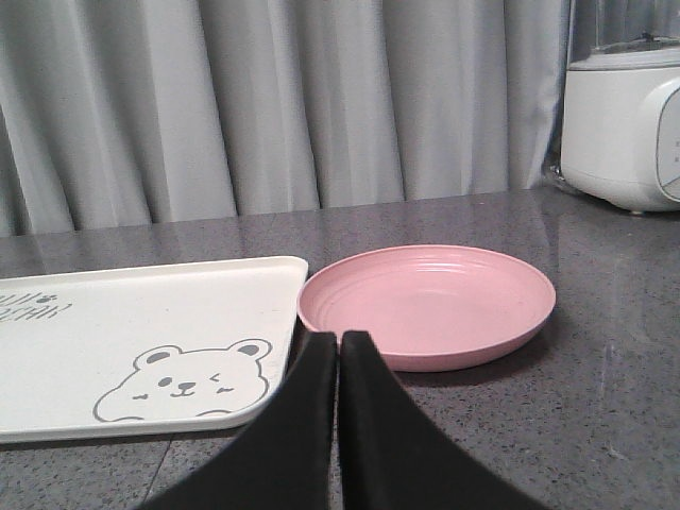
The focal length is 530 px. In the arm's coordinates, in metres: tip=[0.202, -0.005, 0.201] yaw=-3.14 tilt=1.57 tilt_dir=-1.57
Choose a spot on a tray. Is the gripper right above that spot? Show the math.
Tray: pixel (139, 340)
Where the gripper would land: below the picture
Error right in the picture: about -0.179 m
Error up in the picture: about 0.275 m
Picture right, in the arm's axes = (cos(yaw), sin(yaw)) = (cos(-3.14), sin(-3.14)) = (-1.000, -0.002)
Picture up, in the arm's axes = (-sin(yaw), cos(yaw)) = (0.002, -1.000)
Move = error right * picture right + error up * picture up = -0.179 * (-1.000, -0.002) + 0.275 * (0.002, -1.000) = (0.180, -0.275) m
New position = tip + move = (0.202, -0.005) + (0.180, -0.275) = (0.382, -0.280) m
Distance to move = sqrt(0.180^2 + (-0.275)^2) = 0.329 m
Lined up (within 0.02 m)? 0.329 >= 0.02, so no
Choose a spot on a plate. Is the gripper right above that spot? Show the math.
Plate: pixel (430, 303)
Where the gripper would land: below the picture
Error right in the picture: about 0.064 m
Error up in the picture: about 0.291 m
Picture right, in the arm's axes = (cos(yaw), sin(yaw)) = (cos(-3.14), sin(-3.14)) = (-1.000, -0.002)
Picture up, in the arm's axes = (-sin(yaw), cos(yaw)) = (0.002, -1.000)
Move = error right * picture right + error up * picture up = 0.064 * (-1.000, -0.002) + 0.291 * (0.002, -1.000) = (-0.063, -0.291) m
New position = tip + move = (0.202, -0.005) + (-0.063, -0.291) = (0.139, -0.296) m
Distance to move = sqrt((-0.063)^2 + (-0.291)^2) = 0.298 m
Lined up (within 0.02 m)? 0.298 >= 0.02, so no
